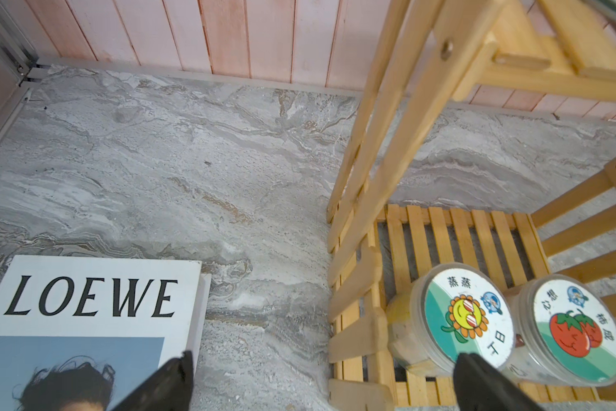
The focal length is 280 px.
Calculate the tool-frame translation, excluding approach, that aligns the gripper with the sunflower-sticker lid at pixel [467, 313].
Move the gripper 11.5 cm to the right and 8.4 cm down.

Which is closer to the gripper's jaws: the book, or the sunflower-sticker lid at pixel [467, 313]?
Closer one's the sunflower-sticker lid.

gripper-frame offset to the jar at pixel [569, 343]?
The TCP reaches the jar at pixel [569, 343] after a tool-frame translation of 19.6 cm to the right, 10.3 cm down and 8.9 cm forward.

